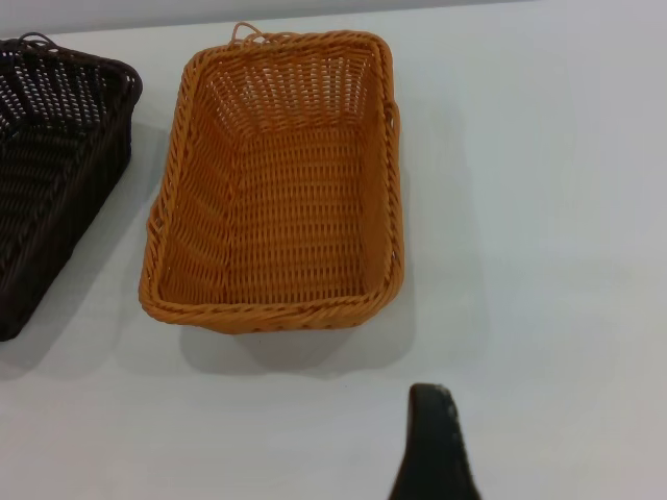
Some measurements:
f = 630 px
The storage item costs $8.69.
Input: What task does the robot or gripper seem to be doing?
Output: Possibly reaching toward a basket
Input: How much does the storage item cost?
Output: $8.69
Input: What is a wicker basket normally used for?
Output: It is normally used for holding or carrying things.
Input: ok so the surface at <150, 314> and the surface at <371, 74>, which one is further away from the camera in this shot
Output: the surface at <371, 74>
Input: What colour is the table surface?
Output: The table surface is white.
